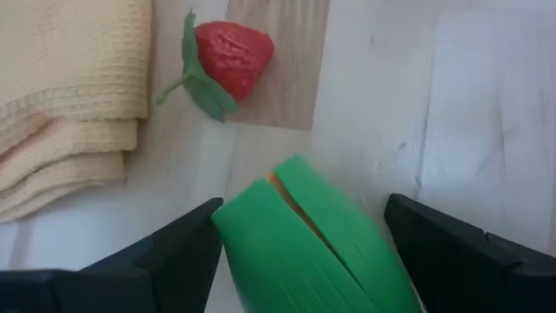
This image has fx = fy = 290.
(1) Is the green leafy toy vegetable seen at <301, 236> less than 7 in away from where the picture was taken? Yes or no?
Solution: Yes
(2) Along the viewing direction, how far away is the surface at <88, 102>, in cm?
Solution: Approximately 10.9 cm.
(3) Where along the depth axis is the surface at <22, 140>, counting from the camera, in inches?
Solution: About 4.6 in from the camera.
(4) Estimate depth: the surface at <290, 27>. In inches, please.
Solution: Looks like 5.0 in.
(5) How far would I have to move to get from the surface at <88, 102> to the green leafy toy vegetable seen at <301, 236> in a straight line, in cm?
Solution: 9.3 cm
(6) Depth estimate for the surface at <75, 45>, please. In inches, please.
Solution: That's 4.6 in.
